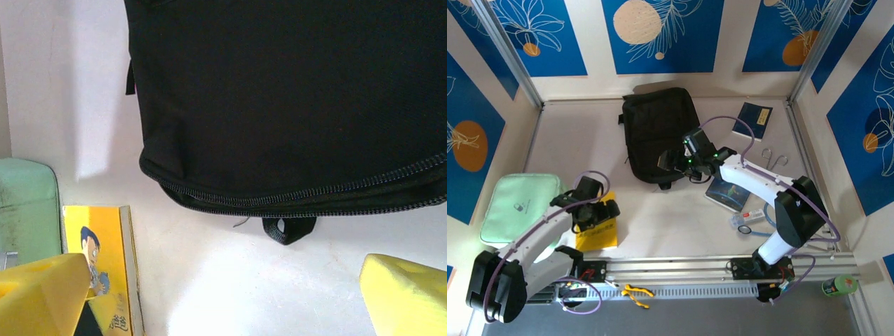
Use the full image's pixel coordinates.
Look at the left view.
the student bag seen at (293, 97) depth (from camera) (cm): 19
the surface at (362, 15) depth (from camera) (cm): 16
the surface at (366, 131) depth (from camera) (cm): 17
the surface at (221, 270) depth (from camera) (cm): 25
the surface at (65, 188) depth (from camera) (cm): 41
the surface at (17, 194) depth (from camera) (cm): 38
